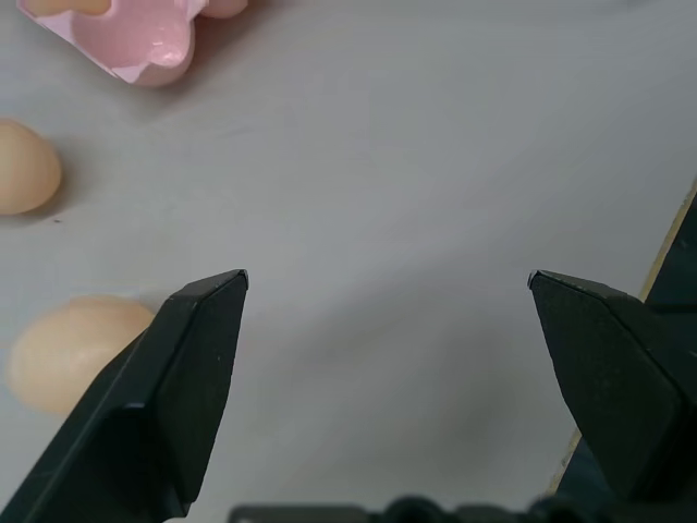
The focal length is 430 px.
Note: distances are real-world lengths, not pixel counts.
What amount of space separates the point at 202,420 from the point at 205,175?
127 mm

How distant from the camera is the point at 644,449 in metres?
0.06

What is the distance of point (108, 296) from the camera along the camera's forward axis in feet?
0.47

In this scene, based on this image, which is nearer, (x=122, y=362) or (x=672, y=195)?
(x=122, y=362)

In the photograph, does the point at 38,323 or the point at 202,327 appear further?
the point at 38,323

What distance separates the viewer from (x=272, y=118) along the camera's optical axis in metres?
0.18

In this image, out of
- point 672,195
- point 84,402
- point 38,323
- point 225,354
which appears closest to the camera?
point 84,402

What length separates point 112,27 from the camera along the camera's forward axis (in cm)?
17.8

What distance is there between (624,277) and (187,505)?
0.15 m

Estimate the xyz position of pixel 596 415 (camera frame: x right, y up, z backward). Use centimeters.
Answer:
(4.4, -2.7, -7.6)

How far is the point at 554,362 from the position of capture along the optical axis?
9.2 centimetres

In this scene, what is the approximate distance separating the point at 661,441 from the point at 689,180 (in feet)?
0.49

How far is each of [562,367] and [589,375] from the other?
10 mm

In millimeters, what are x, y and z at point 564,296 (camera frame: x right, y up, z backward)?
(45, -7, -89)

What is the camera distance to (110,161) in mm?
182

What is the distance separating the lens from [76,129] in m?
0.19

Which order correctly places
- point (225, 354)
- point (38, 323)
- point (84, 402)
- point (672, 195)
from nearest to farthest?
point (84, 402), point (225, 354), point (38, 323), point (672, 195)

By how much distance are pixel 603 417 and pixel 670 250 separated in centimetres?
11.6

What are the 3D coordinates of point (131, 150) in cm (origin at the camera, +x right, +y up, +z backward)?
(-9.4, 4.9, -18.4)

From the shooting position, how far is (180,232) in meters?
0.17

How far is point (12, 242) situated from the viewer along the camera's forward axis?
0.563 ft

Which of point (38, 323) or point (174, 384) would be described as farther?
point (38, 323)

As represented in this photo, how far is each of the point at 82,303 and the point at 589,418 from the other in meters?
0.14
